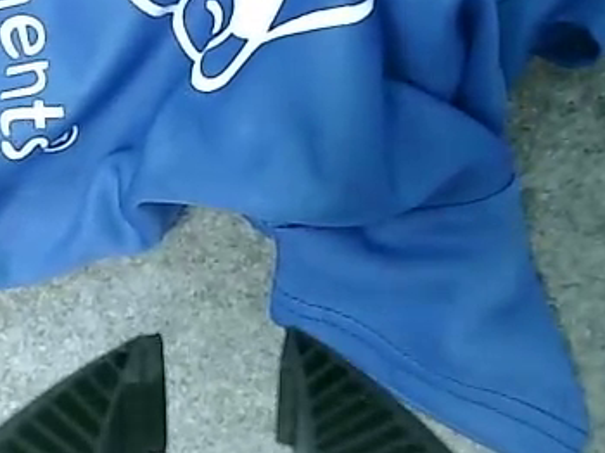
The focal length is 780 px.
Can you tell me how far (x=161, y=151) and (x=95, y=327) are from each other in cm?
7.5

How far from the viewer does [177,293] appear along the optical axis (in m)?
0.247

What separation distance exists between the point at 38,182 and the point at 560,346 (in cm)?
16.3

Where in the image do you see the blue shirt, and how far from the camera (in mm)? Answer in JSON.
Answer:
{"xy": [227, 30], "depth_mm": 205}

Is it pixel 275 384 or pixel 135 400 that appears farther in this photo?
pixel 275 384

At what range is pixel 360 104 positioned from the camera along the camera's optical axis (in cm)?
18.2

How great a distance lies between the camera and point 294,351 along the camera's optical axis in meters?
0.129

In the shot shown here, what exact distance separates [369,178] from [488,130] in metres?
0.037

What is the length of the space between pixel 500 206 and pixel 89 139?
0.392ft

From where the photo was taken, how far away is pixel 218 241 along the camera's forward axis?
0.245 meters

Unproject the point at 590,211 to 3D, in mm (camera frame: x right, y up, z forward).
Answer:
(85, 4, 245)

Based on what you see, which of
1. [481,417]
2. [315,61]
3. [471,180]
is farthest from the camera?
[481,417]

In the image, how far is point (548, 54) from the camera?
0.771ft

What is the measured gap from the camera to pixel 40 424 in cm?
10.5

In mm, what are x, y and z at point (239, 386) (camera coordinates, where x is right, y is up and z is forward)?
(-20, -51, 249)

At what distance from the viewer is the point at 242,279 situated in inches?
9.70

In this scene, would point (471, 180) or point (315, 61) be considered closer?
point (315, 61)

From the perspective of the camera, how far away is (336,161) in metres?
0.186
